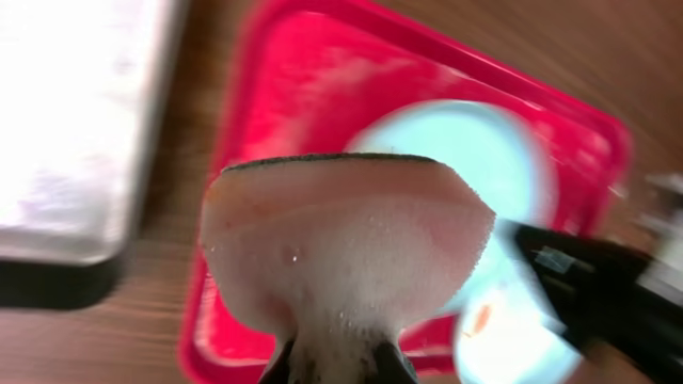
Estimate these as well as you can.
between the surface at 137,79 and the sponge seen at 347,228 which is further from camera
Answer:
The surface at 137,79.
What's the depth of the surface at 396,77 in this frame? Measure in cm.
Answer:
25.3 cm.
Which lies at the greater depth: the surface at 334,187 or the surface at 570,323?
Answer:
The surface at 570,323.
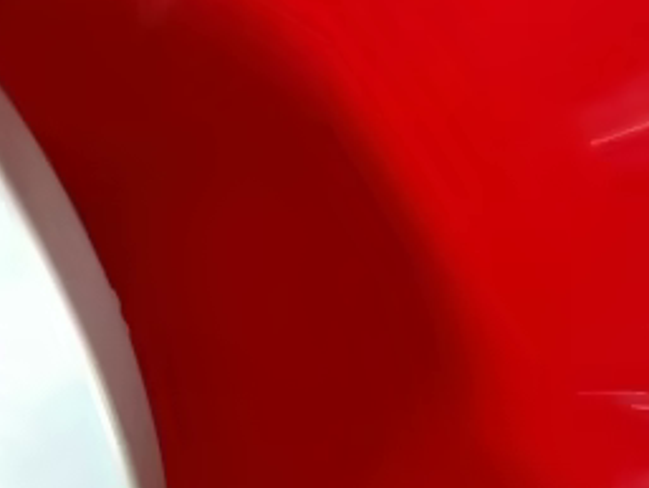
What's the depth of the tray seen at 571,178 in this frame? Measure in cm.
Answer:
11.1 cm.
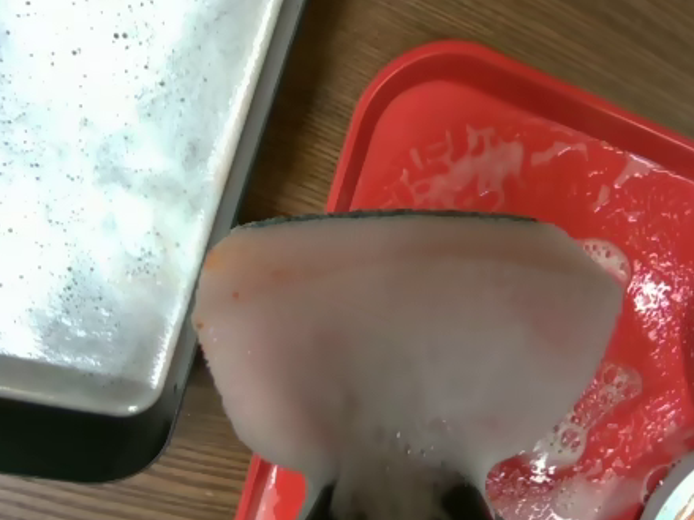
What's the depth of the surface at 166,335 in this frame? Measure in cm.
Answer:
23.5 cm.
